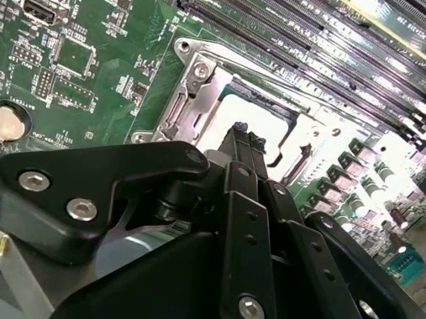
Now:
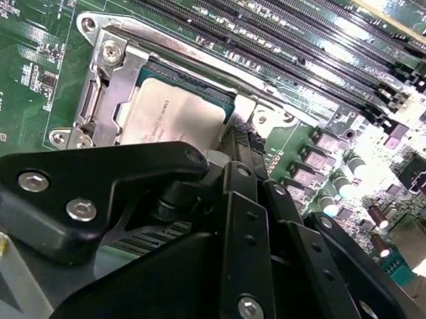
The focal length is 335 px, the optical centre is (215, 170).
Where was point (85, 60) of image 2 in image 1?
[174, 75]
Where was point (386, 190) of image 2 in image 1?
[407, 197]
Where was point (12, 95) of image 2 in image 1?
[105, 100]
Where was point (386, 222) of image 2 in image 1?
[406, 223]
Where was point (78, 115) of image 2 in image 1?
[163, 120]
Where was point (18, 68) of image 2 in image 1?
[116, 78]
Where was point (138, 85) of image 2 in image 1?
[219, 99]
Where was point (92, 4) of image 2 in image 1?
[189, 31]
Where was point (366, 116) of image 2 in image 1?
[400, 134]
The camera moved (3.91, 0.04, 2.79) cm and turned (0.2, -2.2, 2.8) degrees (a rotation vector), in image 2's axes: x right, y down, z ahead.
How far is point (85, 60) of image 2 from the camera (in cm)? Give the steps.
Same point in image 1: (174, 75)
Lens distortion: small
Without the rotation = (174, 75) rotated by (-0.2, 2.2, -2.8) degrees = (182, 78)
Parallax in x = 182 - 85 = 97 px
Pixels from centre = 182 - 215 = -33 px
Depth = (focal length × move right - pixels from centre × move ahead) / parallax = (335 × 3.91 - (-33) × 2.79) / 97 = (1309.85 - (-92.07)) / 97 = 1401.92 / 97 = 14.5 cm
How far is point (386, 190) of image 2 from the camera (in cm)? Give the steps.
Same point in image 1: (407, 197)
Lens distortion: small
Without the rotation = (407, 197) rotated by (-0.2, 2.2, -2.8) degrees = (426, 189)
Parallax in x = 426 - 386 = 40 px
Pixels from centre = 426 - 215 = 211 px
Depth = (focal length × move right - pixels from centre × move ahead) / parallax = (335 × 3.91 - 211 × 2.79) / 40 = (1309.85 - 588.69) / 40 = 721.16 / 40 = 18.0 cm
